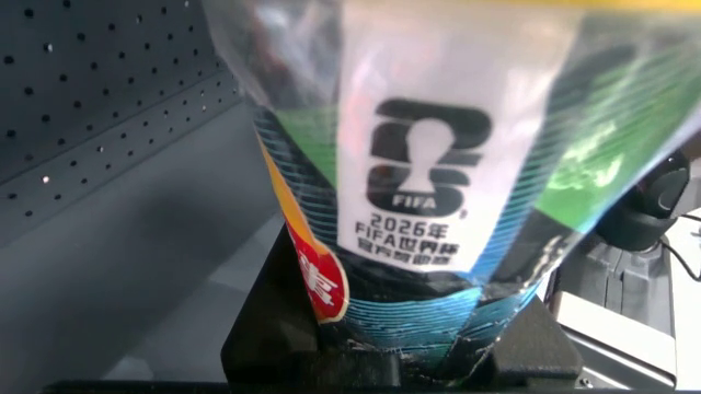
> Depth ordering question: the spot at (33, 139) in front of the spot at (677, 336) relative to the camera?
yep
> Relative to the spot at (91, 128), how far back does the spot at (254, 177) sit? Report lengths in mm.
93mm
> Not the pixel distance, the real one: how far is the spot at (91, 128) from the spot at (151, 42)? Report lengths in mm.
91mm
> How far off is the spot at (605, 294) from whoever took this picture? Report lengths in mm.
467mm
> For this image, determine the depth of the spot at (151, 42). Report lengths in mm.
320mm
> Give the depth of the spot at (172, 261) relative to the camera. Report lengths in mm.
310mm
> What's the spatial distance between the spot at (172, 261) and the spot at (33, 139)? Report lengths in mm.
134mm
